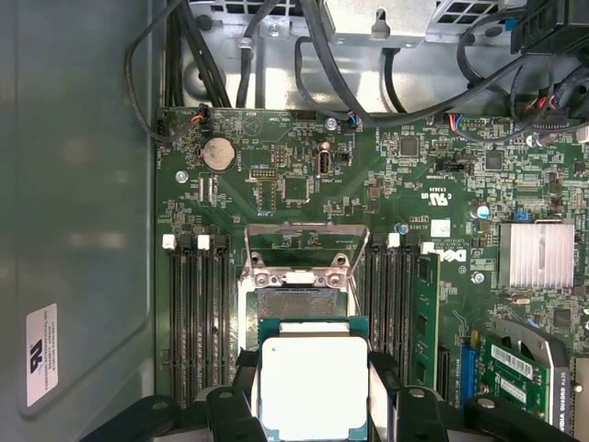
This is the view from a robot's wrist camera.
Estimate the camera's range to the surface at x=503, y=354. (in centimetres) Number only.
20.6
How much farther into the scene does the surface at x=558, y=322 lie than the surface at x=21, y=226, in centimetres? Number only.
13.8
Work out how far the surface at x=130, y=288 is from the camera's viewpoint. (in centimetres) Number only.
19.8
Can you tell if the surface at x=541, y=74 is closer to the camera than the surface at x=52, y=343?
no
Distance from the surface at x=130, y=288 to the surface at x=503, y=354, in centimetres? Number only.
21.3
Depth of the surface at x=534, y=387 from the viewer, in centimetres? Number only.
18.2
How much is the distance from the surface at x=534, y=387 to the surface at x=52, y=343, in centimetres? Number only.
21.8
